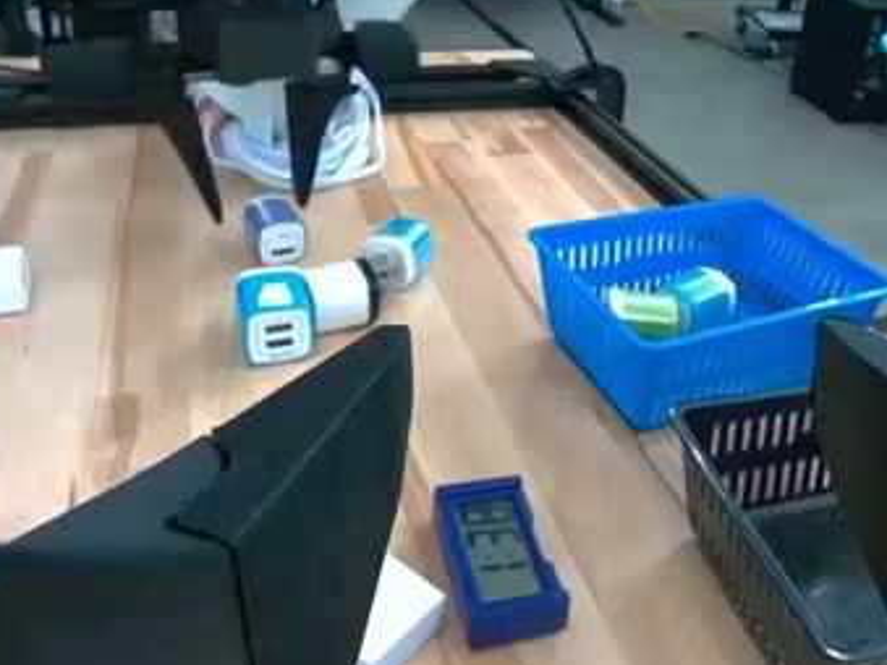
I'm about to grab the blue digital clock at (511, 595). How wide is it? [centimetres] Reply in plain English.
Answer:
In reality, the blue digital clock at (511, 595) is 3.4 centimeters wide.
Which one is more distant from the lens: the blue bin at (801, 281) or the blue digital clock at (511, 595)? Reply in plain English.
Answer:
Between the blue digital clock at (511, 595) and the blue bin at (801, 281), the one that lies farther from the camera is the blue bin.
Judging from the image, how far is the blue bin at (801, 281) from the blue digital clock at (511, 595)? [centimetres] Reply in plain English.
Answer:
As the crow flies, the blue bin at (801, 281) to the blue digital clock at (511, 595) is 24.6 centimeters.
